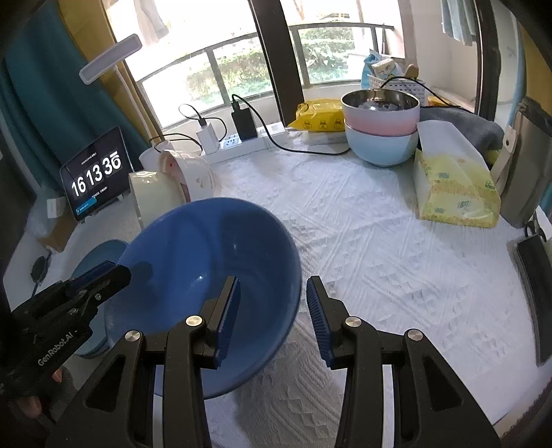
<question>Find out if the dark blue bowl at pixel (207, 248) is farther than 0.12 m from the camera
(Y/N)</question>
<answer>Y</answer>
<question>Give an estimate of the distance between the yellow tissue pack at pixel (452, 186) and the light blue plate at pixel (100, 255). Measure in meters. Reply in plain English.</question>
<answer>Measured point to point, the yellow tissue pack at pixel (452, 186) and the light blue plate at pixel (100, 255) are 0.514 m apart.</answer>
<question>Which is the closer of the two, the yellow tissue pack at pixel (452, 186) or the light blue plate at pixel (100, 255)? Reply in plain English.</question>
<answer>Of the yellow tissue pack at pixel (452, 186) and the light blue plate at pixel (100, 255), the one in front from the camera's view is the yellow tissue pack.</answer>
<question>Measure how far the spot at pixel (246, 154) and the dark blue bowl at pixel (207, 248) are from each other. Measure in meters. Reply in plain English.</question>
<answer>The vector from the spot at pixel (246, 154) to the dark blue bowl at pixel (207, 248) has a length of 0.272 m.</answer>
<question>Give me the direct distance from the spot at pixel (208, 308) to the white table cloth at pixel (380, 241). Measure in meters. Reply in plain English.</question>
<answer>The real-world distance between the spot at pixel (208, 308) and the white table cloth at pixel (380, 241) is approximately 0.190 m.</answer>
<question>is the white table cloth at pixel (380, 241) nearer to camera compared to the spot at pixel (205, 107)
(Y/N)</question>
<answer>Y</answer>
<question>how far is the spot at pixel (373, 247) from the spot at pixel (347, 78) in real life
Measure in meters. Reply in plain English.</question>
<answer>The distance of the spot at pixel (347, 78) from the spot at pixel (373, 247) is about 2.114 m.</answer>
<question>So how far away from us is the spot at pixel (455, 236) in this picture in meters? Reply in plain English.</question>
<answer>The camera sees the spot at pixel (455, 236) at a depth of 0.179 m.</answer>
